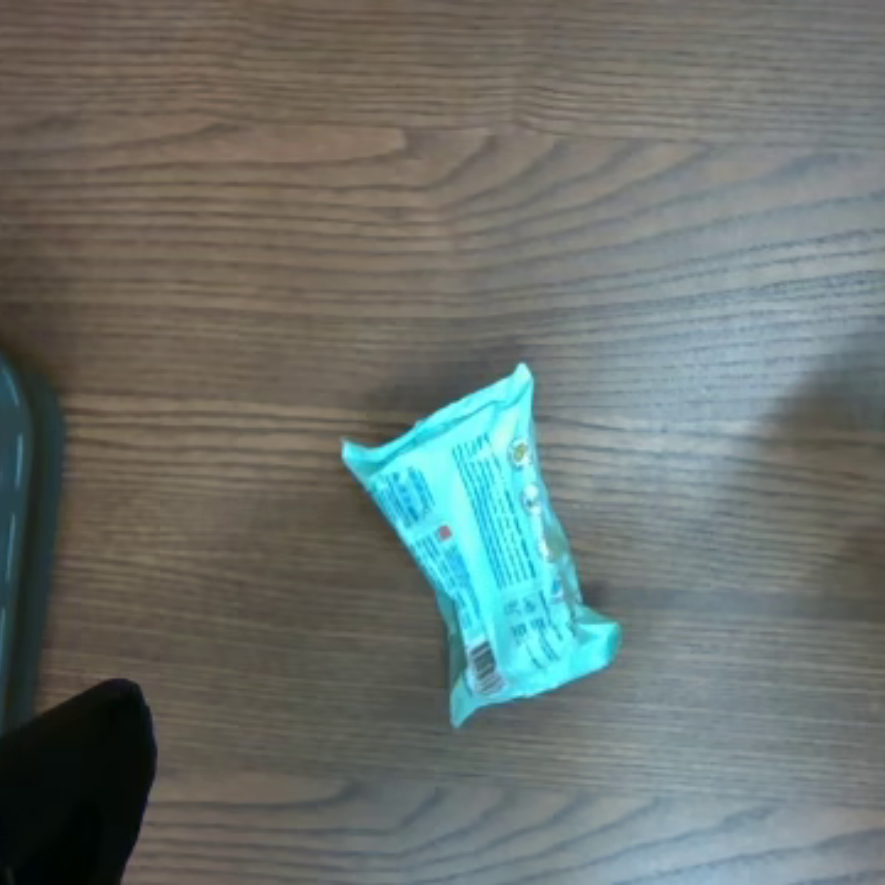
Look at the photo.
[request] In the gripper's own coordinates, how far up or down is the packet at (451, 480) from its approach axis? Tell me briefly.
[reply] Move 7.9 centimeters down.
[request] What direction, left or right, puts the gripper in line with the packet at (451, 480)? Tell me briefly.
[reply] Looks like left.
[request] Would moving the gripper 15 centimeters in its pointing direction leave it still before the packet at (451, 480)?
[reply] yes
